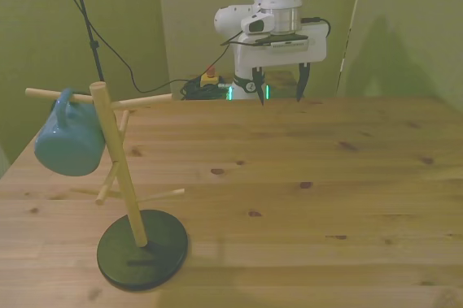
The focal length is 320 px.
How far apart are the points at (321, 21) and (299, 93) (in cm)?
16.5
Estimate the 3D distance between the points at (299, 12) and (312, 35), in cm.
6.4
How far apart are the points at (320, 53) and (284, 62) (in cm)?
7.9
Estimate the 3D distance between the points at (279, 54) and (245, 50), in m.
0.077
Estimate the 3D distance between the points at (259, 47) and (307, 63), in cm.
11.8
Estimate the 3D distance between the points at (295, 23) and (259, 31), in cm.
7.3
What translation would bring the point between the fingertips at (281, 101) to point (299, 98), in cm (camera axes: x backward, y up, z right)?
1.6, 0.7, 3.9
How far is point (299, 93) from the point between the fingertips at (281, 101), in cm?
4.7
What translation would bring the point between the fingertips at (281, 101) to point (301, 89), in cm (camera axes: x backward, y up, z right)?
2.6, 2.7, 4.1
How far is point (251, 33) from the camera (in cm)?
67.3
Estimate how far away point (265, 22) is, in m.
0.659
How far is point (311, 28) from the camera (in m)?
0.687
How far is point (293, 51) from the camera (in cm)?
70.4
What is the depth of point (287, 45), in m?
0.701
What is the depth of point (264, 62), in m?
0.715
